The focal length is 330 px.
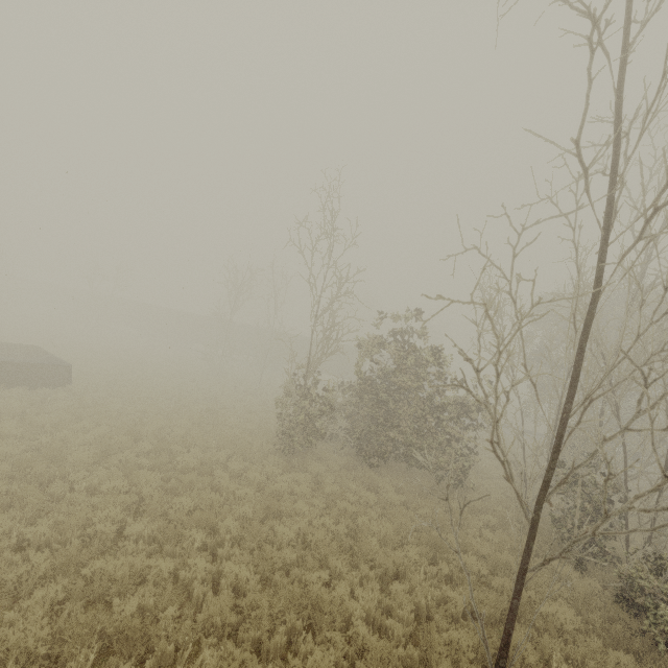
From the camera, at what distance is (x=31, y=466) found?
848 centimetres

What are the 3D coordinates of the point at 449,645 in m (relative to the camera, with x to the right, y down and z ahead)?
(1.99, 5.38, 5.77)

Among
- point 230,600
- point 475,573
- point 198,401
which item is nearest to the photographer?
point 230,600

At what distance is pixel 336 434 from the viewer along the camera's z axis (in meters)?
16.1

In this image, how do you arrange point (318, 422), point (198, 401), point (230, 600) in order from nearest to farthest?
point (230, 600) < point (318, 422) < point (198, 401)

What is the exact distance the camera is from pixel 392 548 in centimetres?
887

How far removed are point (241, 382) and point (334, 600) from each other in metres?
24.3

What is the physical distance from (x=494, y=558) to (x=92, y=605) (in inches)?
363

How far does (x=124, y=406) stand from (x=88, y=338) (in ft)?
85.1

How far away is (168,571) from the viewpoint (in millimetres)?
6230

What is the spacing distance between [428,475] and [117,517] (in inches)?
471

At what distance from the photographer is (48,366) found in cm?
1602

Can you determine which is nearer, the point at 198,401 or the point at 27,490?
the point at 27,490

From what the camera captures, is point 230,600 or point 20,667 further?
point 230,600

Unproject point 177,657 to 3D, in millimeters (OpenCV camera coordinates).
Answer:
(-2309, 4779, 4941)

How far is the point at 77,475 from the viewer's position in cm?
877

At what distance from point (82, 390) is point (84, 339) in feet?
74.2

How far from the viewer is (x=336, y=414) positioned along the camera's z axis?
15414 millimetres

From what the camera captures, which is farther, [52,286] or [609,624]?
[52,286]

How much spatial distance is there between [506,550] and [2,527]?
12.1m
